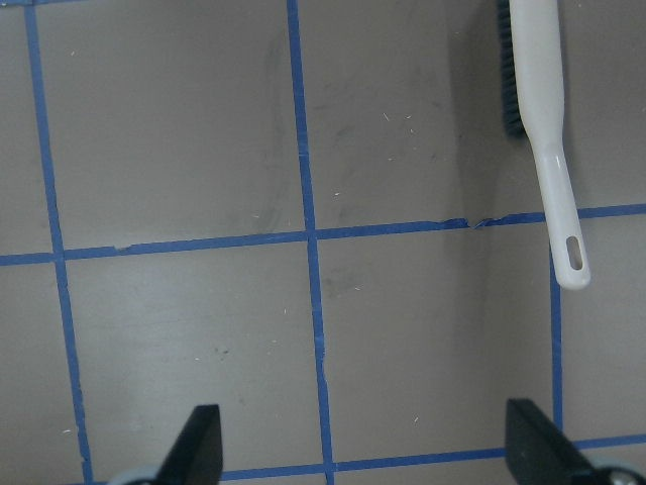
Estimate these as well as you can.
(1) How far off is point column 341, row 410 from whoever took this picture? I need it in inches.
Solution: Approximately 18.7 in.
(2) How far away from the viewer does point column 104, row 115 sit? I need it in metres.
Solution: Depth: 0.439 m.
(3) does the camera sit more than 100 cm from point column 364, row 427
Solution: nope
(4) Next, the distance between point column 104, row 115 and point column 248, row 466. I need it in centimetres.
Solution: I'd say 37.3 cm.
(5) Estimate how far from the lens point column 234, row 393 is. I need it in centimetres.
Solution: Depth: 47.0 cm.
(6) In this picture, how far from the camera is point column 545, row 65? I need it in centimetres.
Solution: About 39.0 cm.
